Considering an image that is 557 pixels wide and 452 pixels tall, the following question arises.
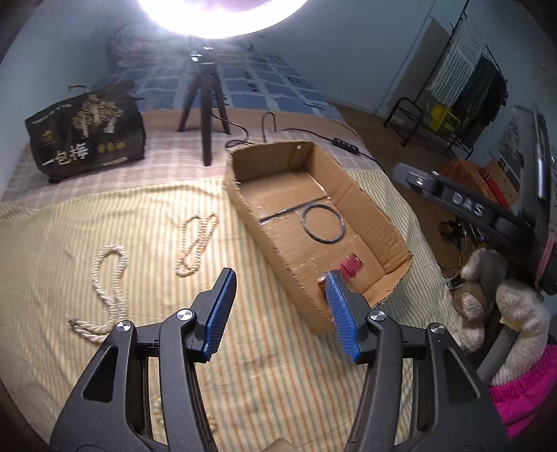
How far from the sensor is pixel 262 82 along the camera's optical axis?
2.353 ft

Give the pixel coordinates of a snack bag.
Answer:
(87, 130)

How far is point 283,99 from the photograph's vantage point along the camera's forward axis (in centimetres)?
64.1

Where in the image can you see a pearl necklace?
(196, 245)

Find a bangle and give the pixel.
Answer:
(323, 222)

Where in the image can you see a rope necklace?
(106, 288)

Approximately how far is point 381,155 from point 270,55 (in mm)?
1023

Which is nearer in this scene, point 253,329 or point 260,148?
point 253,329

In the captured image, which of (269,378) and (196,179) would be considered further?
(196,179)

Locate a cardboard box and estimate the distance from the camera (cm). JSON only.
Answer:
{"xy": [368, 208], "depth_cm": 30.8}

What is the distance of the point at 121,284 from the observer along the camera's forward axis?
0.20 m

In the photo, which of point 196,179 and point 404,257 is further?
point 196,179

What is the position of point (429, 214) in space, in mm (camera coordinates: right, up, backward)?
(908, 35, -1073)

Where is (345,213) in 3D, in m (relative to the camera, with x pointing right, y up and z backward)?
(0.109, 0.011, -0.344)

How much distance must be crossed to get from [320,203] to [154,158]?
0.996 feet

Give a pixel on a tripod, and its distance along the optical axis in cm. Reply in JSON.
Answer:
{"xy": [205, 104], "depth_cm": 29.9}

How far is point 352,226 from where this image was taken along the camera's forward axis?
0.34 meters

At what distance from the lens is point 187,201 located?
11.39 inches

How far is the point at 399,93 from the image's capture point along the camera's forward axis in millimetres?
1664

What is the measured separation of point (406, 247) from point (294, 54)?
1633 millimetres

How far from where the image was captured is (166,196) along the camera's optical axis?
0.28m

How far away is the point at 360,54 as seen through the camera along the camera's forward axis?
1.31 metres

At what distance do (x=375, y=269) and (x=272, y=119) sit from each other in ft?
1.38
